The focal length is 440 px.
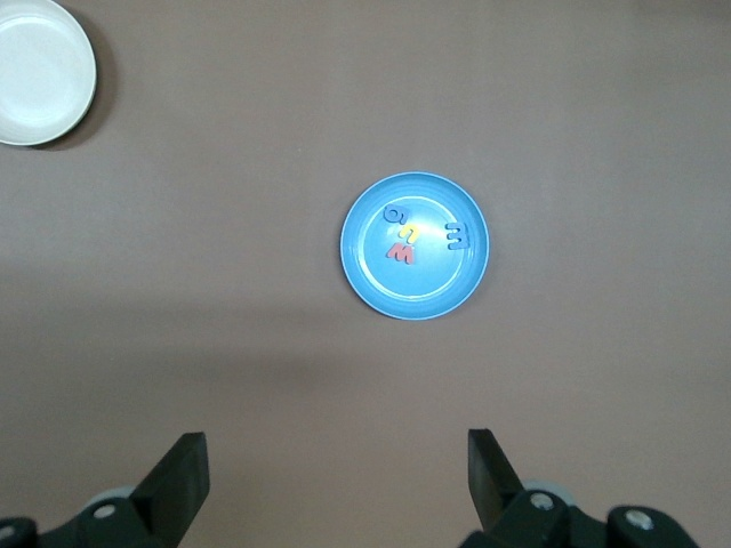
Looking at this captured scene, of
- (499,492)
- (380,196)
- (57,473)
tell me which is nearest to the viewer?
(499,492)

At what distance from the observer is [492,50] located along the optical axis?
1.963ft

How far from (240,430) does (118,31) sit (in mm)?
580

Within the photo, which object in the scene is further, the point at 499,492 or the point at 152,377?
the point at 152,377

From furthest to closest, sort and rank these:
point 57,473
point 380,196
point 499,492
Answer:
point 57,473, point 380,196, point 499,492

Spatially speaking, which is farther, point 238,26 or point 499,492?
point 238,26

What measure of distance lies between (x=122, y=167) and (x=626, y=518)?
68.0 centimetres

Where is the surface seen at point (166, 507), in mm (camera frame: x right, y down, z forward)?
(-54, 63, 118)

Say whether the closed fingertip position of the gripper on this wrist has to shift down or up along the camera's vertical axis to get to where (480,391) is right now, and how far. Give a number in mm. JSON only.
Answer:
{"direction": "down", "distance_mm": 102}

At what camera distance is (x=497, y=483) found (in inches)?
4.52

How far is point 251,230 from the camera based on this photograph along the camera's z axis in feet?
2.009

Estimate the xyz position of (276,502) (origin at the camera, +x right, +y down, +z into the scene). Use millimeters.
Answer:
(-130, 326, 630)

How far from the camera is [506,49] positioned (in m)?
0.598

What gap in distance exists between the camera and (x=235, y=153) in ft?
1.993

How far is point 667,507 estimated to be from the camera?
2.054 ft

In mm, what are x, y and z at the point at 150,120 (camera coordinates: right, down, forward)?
(-301, -215, 606)

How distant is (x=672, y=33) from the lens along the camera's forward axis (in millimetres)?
595

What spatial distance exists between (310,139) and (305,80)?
0.266ft

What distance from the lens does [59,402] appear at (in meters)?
0.625

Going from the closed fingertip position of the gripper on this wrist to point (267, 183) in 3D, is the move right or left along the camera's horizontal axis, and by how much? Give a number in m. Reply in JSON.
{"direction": "left", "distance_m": 0.127}

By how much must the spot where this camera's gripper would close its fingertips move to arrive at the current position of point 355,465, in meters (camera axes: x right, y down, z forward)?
(-0.006, 0.210, 0.462)

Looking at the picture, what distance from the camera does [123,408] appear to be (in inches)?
24.59

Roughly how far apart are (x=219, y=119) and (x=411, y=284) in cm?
34.8

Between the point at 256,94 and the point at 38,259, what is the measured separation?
0.385 m

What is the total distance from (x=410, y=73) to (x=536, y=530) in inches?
23.86

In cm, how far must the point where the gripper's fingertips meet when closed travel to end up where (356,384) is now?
46.6

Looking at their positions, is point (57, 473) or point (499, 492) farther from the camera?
point (57, 473)
